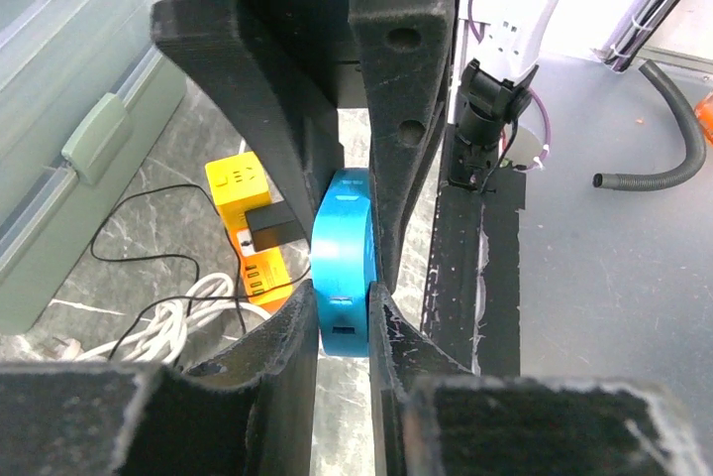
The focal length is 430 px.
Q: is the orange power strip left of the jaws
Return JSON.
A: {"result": true}
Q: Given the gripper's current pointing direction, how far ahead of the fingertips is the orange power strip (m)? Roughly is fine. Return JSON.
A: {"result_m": 0.27}
